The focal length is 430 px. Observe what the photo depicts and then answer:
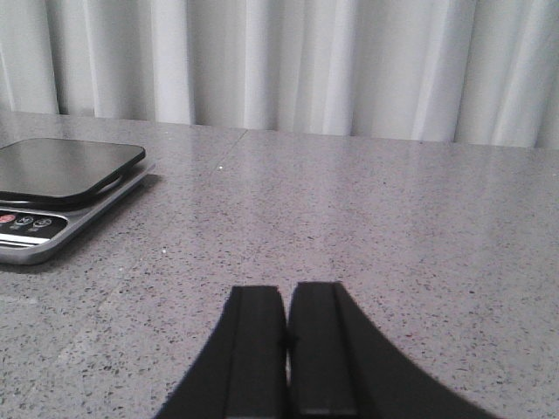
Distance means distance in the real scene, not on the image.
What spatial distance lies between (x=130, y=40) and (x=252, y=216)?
466 mm

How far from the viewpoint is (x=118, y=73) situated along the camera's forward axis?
0.714 m

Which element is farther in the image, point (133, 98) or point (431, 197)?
point (133, 98)

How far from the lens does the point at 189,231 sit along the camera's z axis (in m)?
0.364

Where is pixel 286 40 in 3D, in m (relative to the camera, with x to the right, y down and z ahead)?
(0.015, -0.246, 0.668)

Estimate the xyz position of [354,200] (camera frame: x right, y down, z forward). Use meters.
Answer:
(0.080, 0.001, 0.446)

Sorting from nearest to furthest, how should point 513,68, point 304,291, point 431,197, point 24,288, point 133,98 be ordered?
point 304,291
point 24,288
point 431,197
point 513,68
point 133,98

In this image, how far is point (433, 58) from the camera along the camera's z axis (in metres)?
0.638

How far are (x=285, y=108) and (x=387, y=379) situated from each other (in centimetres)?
66.3

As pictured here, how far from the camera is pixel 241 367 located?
0.250 feet

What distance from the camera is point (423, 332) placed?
259mm

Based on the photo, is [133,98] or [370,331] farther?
[133,98]

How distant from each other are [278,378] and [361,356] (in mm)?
15

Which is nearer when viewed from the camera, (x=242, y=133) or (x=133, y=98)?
(x=242, y=133)

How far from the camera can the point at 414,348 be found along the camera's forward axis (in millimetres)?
246

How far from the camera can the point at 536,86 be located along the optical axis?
641 millimetres

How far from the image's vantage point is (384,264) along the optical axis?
33.0cm

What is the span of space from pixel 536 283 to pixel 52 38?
0.756m

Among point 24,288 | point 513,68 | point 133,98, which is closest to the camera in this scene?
point 24,288

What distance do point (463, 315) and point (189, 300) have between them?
0.574 feet

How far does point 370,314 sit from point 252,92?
0.493 meters

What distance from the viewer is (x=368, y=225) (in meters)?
0.390

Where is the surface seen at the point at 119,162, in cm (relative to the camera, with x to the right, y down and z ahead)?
(-14.8, -3.4, 40.6)
